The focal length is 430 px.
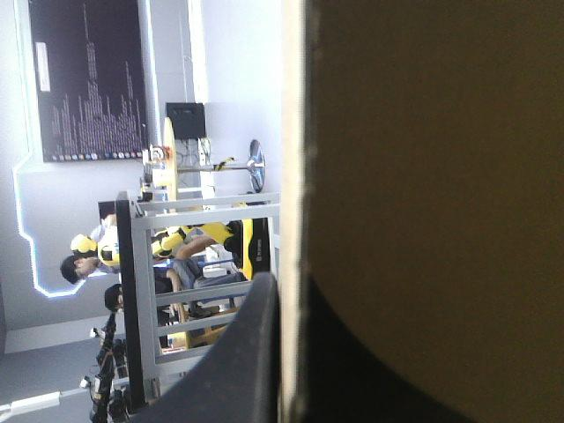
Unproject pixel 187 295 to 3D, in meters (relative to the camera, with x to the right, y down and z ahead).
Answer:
(-0.552, 0.638, 2.631)

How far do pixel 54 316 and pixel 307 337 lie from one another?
728.0 cm

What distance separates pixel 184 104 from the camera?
692.5 cm

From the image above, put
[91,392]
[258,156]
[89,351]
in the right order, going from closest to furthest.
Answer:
[91,392] < [258,156] < [89,351]

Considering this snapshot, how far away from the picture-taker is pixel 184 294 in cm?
259.3

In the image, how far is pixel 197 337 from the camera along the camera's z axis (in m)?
3.925

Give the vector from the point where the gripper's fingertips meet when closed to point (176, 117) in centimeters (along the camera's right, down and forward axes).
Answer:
(-161.4, -117.2, 676.1)

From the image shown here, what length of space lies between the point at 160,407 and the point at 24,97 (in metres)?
7.312

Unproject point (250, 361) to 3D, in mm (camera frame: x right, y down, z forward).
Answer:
(-5, 30, 75)

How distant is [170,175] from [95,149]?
3701 millimetres

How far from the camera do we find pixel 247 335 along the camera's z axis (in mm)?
85

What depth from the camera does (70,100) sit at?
6.482 metres

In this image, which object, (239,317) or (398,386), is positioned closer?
(398,386)

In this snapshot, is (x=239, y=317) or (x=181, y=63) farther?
(x=181, y=63)

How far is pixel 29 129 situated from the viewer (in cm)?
629.8

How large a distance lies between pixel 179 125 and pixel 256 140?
3.176 meters

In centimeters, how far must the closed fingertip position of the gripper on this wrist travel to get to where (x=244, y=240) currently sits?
344.8

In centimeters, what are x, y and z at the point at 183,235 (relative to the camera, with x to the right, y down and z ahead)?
(-75.6, 36.4, 345.9)

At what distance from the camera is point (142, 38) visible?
6.835 metres

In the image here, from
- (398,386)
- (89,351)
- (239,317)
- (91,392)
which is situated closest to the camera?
(398,386)

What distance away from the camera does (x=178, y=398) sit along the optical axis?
0.213ft

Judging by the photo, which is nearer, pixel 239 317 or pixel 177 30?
pixel 239 317

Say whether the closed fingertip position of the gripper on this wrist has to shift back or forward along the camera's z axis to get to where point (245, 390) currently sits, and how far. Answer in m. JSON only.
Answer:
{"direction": "back", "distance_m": 0.054}

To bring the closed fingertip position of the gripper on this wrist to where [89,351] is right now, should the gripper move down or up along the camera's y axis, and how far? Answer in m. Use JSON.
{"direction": "down", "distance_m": 2.138}

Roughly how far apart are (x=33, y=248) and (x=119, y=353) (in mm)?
4891

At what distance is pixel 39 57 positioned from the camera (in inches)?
249.80

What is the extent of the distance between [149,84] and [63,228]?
252.1 centimetres
